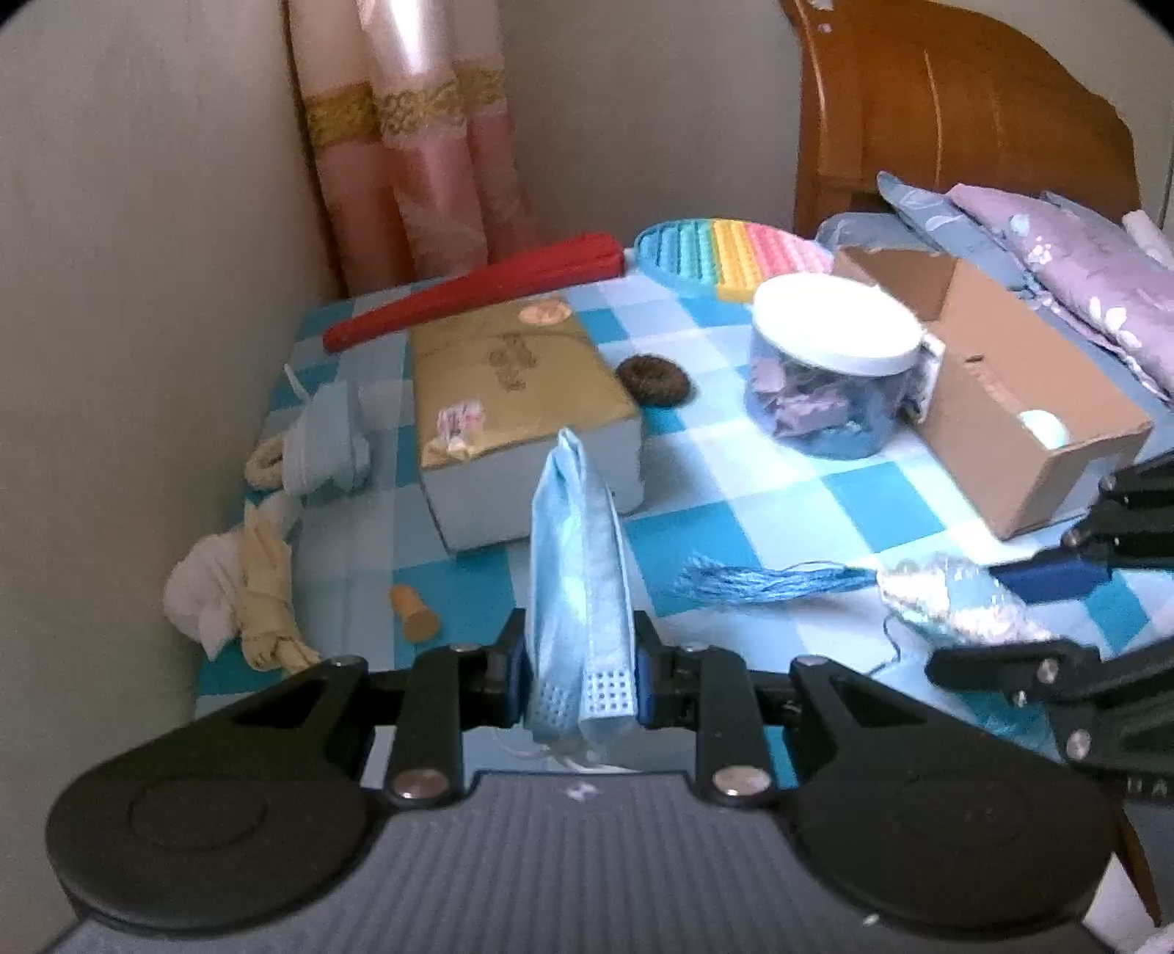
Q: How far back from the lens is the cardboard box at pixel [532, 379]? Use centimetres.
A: 24.4 cm.
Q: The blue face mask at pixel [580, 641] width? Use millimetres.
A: 24 mm.
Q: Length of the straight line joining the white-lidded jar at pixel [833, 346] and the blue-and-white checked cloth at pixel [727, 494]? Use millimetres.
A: 94 mm.
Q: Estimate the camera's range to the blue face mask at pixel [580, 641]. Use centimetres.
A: 12.3 cm.
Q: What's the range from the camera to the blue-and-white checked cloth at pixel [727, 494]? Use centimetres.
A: 27.1 cm.
